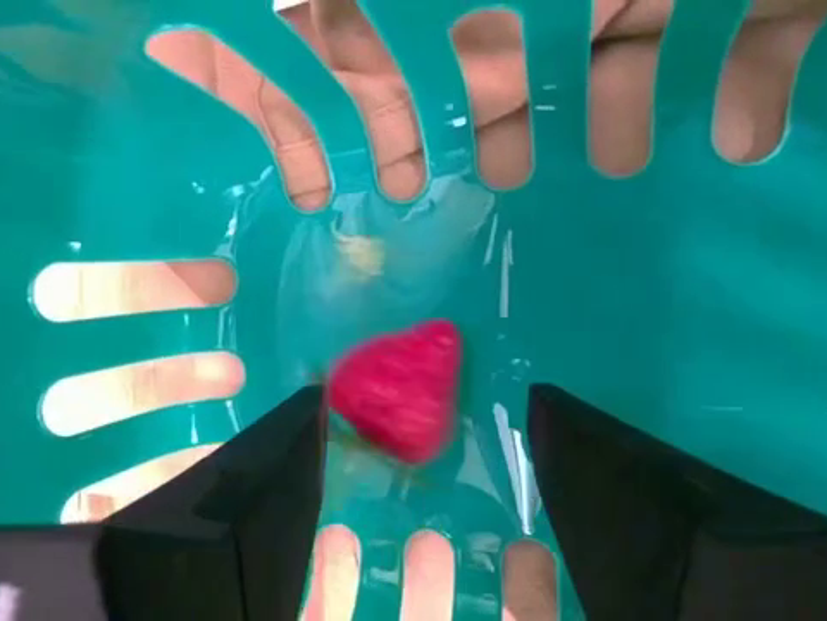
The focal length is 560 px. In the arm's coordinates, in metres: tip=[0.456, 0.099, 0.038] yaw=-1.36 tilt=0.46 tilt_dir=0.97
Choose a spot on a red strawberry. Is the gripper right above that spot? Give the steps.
Red strawberry: at (391, 390)
Spot straight below the gripper: (463, 384)
Gap right in the image ~ -0.016 m
Gap up in the image ~ -0.002 m
Image right, in the arm's axes = (cos(yaw), sin(yaw)) = (cos(-1.36), sin(-1.36)) = (0.209, -0.978)
Image up, in the arm's axes = (-sin(yaw), cos(yaw)) = (0.978, 0.209)
Move = gap right * image right + gap up * image up = -0.016 * (0.209, -0.978) + (-0.002) * (0.978, 0.209) = (-0.005, 0.015) m
Goal = tip + move = (0.456, 0.099) + (-0.005, 0.015) = (0.451, 0.114) m
Length of the move = sqrt((-0.005)**2 + 0.015**2) = 0.016 m
Lined up (within 0.02 m)? 0.016 < 0.02, so yes
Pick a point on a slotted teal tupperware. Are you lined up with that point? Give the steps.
Slotted teal tupperware: at (693, 290)
Spot straight below the gripper: (463, 384)
Gap right in the image ~ 0.051 m
Gap up in the image ~ 0.023 m
Image right, in the arm's axes = (cos(yaw), sin(yaw)) = (cos(-1.36), sin(-1.36)) = (0.209, -0.978)
Image up, in the arm's axes = (-sin(yaw), cos(yaw)) = (0.978, 0.209)
Move = gap right * image right + gap up * image up = 0.051 * (0.209, -0.978) + 0.023 * (0.978, 0.209) = (0.033, -0.045) m
Goal = tip + move = (0.456, 0.099) + (0.033, -0.045) = (0.489, 0.054) m
Length of the move = sqrt(0.033**2 + (-0.045)**2) = 0.056 m
Lined up (within 0.02 m)? 0.056 >= 0.02, so no
